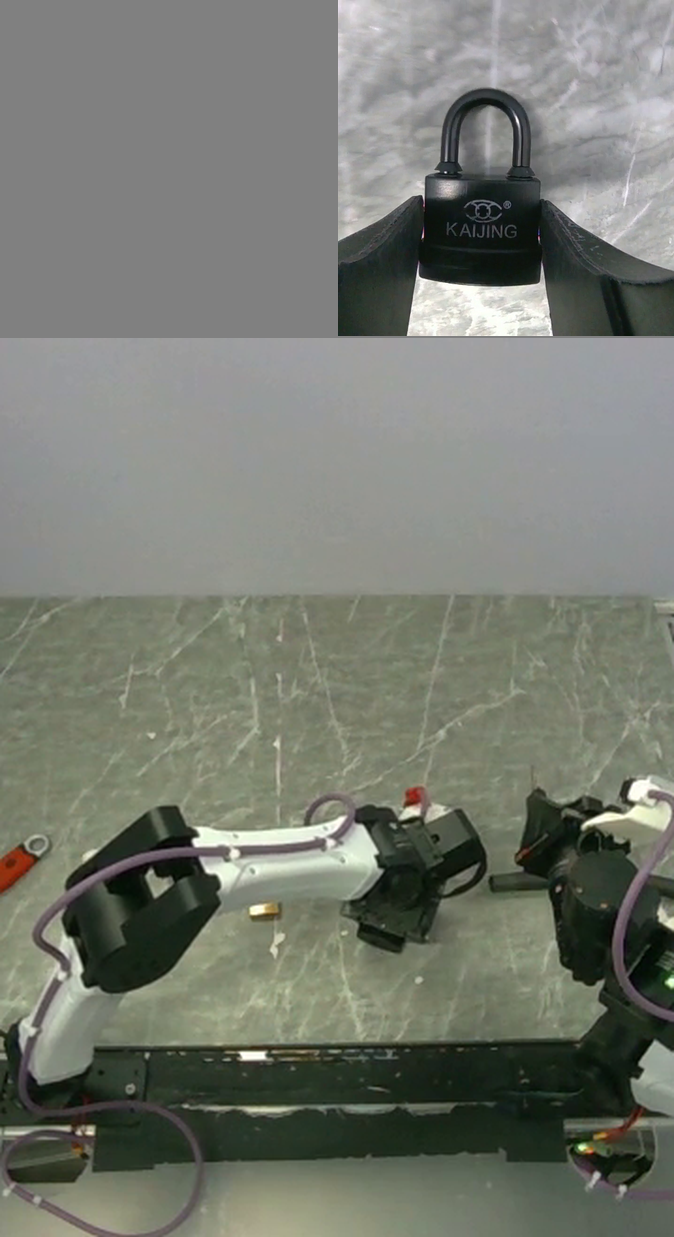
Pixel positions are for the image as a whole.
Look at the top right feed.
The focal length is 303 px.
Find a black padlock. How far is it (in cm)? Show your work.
Pixel: (482, 224)
Edge pixels: (480, 88), (480, 285)
Size in pixels = 285 - 88 = 197 px
True size ≈ 9.0 cm
Depth = focal length · true size / size in pixels = 303 · 9.0 / 197 = 13.8 cm
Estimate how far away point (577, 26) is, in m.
0.130
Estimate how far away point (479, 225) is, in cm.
13.3
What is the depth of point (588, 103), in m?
0.145
